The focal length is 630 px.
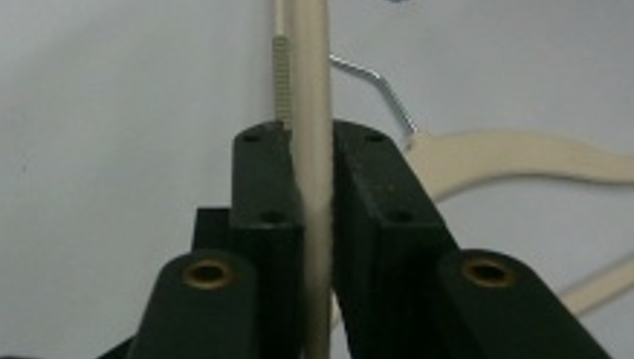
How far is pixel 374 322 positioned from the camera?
0.267 ft

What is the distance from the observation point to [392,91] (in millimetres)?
238

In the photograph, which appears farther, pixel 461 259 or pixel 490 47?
pixel 490 47

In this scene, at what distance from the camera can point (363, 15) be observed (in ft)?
0.839

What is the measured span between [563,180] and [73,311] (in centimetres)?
17.2

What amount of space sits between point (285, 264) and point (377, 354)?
0.017 metres

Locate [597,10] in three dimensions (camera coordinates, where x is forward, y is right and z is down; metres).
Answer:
(0.279, 0.121, -0.074)

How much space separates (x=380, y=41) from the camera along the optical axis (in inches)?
9.89

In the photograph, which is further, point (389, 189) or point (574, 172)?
point (574, 172)

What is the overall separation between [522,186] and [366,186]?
0.157 m

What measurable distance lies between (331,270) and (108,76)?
0.157m

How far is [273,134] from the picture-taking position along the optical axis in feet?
0.377

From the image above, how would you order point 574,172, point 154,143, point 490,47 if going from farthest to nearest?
1. point 490,47
2. point 574,172
3. point 154,143

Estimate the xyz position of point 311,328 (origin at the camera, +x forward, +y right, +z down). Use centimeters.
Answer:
(9.3, -0.1, 2.1)

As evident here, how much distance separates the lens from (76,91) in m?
0.216

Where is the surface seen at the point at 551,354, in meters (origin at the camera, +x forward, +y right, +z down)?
(0.061, 0.021, 0.016)

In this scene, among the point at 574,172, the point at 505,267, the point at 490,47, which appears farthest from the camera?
the point at 490,47

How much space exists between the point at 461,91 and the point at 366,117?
0.041 meters

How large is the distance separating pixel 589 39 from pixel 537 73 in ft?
0.112

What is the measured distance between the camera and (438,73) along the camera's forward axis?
0.248m

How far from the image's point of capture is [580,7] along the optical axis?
0.916 ft

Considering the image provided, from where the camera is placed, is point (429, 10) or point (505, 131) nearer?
point (505, 131)

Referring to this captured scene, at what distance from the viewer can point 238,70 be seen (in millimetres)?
232
